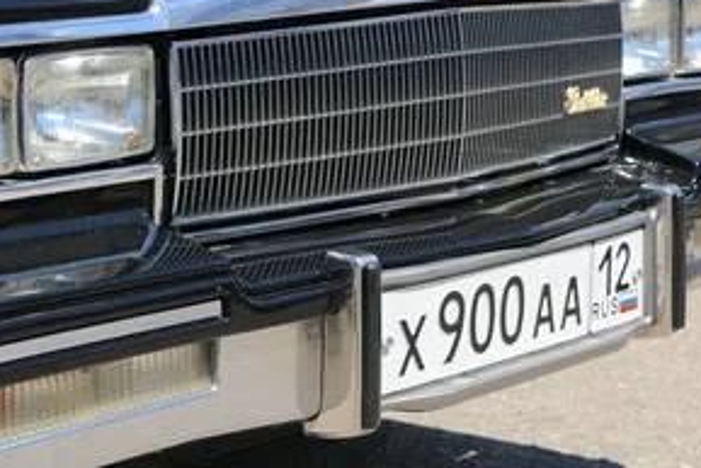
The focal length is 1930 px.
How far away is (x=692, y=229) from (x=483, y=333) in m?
0.70

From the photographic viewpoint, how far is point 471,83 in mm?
3086

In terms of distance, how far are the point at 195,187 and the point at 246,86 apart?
162mm

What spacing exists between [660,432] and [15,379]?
2.18 meters

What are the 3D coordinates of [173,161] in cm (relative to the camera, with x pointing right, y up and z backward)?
(-24, 10, -262)

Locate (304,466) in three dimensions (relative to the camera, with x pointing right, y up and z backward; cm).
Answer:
(-9, -47, -390)

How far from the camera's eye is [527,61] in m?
3.23

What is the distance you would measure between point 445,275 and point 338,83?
1.05 ft

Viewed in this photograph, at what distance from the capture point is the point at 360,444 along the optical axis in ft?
13.3

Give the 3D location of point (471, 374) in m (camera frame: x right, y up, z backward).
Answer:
(0.18, -0.21, -2.93)

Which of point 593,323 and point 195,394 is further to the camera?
point 593,323

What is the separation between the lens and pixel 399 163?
9.75ft

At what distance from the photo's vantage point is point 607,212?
10.4ft

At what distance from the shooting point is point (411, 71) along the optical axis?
2.94 meters

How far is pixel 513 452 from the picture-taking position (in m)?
4.02

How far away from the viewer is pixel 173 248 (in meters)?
2.53

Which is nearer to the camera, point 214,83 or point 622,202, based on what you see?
point 214,83

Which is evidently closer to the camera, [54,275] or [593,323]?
[54,275]

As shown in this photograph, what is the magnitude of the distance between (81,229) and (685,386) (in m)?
2.36

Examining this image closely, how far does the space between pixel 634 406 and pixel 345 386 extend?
1811mm

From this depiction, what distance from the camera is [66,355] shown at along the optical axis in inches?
91.3
